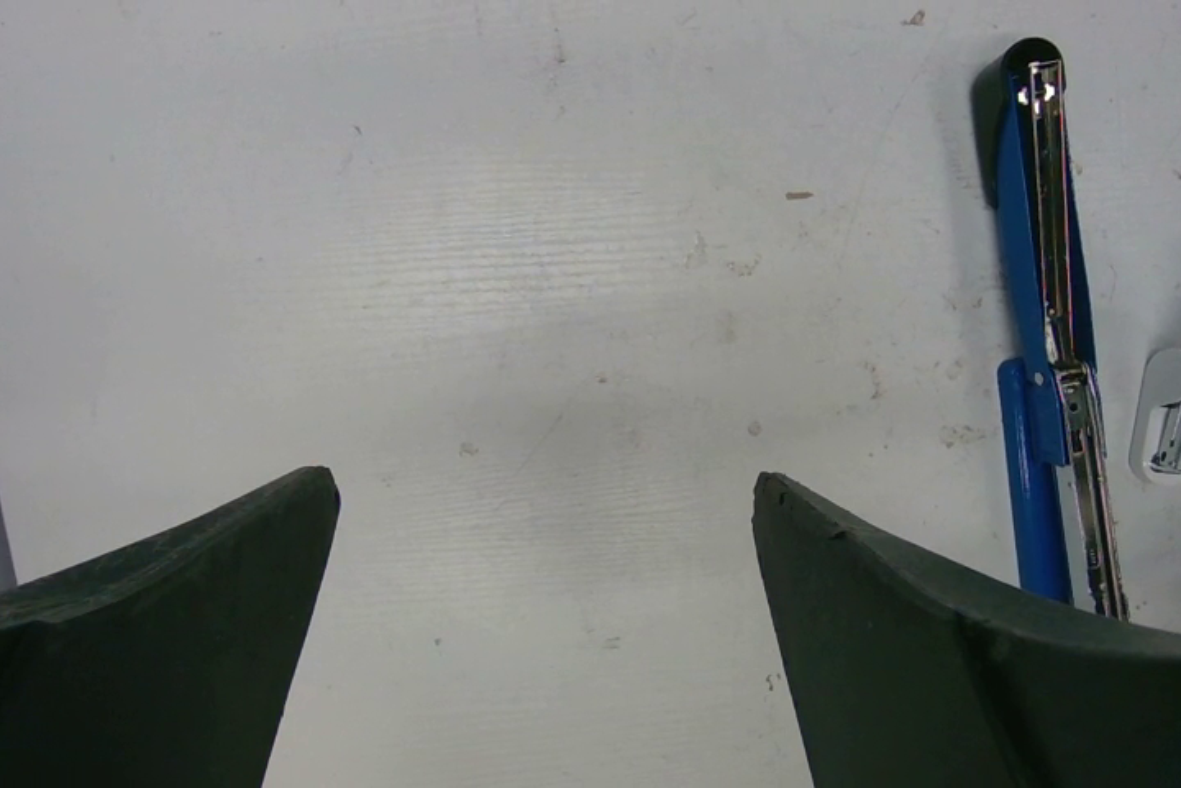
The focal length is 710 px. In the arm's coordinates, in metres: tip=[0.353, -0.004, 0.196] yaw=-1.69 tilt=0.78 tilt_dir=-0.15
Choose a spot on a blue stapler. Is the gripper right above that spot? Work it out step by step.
Blue stapler: pixel (1047, 381)
Going straight down, the gripper lands at: (547, 394)
Gap right in the image ≈ 0.223 m
Gap up in the image ≈ 0.010 m
Image right, in the arm's axes = (cos(yaw), sin(yaw)) = (cos(-1.69), sin(-1.69)) = (-0.119, -0.993)
Image up, in the arm's axes = (-sin(yaw), cos(yaw)) = (0.993, -0.119)
Move = gap right × image right + gap up × image up = 0.223 × (-0.119, -0.993) + 0.010 × (0.993, -0.119) = (-0.017, -0.223) m
Target = tip + move = (0.353, -0.004) + (-0.017, -0.223) = (0.336, -0.227) m
Length of the move = √((-0.017)² + (-0.223)²) = 0.224 m
Lined up (within 0.02 m)? 0.224 ≥ 0.02, so no
